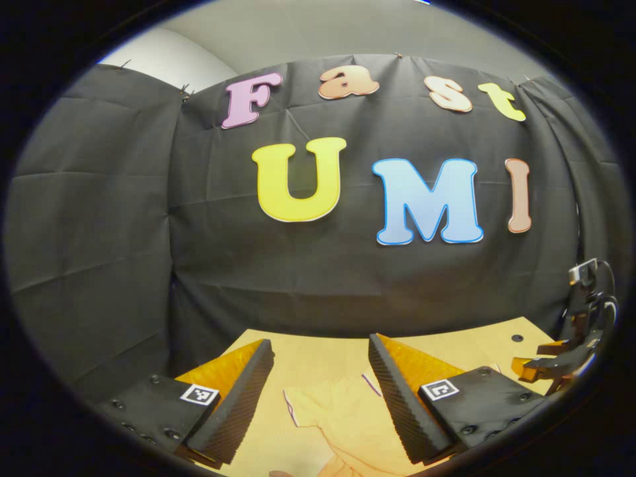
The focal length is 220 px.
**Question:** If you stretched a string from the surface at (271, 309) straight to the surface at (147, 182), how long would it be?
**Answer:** As the crow flies, the surface at (271, 309) to the surface at (147, 182) is 94.8cm.

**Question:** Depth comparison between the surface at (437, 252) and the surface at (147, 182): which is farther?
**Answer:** Comparing how far the surface at (437, 252) and the surface at (147, 182) are from the camera, the farther is the surface at (147, 182).

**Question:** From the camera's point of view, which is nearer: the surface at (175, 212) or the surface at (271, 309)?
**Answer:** Of the surface at (175, 212) and the surface at (271, 309), nearest the camera position is the surface at (271, 309).

